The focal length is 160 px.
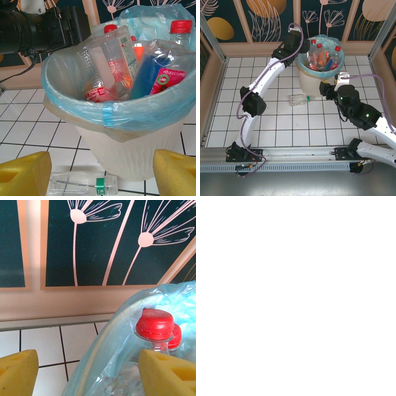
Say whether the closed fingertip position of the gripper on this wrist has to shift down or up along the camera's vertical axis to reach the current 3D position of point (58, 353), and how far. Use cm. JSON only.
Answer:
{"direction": "down", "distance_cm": 10.0}

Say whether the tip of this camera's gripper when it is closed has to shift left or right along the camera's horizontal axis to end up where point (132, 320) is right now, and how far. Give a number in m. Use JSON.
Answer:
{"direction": "right", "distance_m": 0.034}

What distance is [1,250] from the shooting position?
26.1 cm

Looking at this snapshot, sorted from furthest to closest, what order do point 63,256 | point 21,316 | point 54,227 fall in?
point 21,316 → point 63,256 → point 54,227

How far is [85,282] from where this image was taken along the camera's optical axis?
0.382 m

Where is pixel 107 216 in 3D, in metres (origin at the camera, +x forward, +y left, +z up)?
(0.269, -0.016, 0.134)

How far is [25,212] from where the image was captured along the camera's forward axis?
0.227m

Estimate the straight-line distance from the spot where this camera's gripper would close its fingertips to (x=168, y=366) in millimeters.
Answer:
42

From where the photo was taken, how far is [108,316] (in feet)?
1.645

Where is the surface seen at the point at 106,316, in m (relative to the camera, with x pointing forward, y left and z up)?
(0.499, -0.025, -0.058)

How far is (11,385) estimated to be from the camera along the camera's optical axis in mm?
62

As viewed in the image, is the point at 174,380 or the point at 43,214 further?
the point at 43,214

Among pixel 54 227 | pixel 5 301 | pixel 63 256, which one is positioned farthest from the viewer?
pixel 5 301

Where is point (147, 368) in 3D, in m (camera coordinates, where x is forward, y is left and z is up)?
(0.086, -0.026, -0.037)

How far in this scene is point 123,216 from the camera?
278mm

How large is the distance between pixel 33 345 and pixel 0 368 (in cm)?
34.1

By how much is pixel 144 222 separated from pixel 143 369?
27.8 centimetres

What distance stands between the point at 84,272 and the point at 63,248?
0.265ft

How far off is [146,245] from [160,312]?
0.243 meters

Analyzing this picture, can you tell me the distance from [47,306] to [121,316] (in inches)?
12.83

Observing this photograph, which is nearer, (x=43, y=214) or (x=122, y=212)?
(x=43, y=214)

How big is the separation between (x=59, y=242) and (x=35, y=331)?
238 mm

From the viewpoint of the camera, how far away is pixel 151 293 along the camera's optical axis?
15.0 centimetres

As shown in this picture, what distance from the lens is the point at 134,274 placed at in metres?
0.408

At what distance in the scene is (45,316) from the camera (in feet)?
1.478

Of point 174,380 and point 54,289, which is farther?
point 54,289

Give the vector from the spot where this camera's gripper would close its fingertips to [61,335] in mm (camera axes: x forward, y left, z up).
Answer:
(321, 91, -63)
